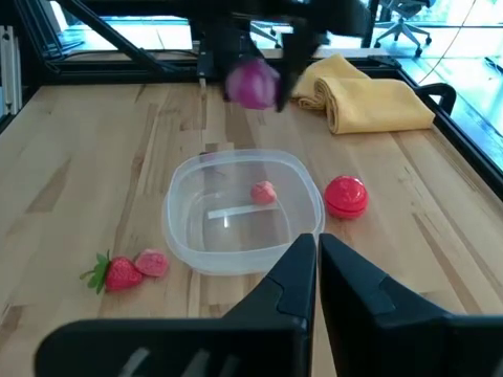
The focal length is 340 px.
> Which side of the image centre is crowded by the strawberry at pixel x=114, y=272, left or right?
left
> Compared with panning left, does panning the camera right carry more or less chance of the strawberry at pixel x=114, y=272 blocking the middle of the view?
less
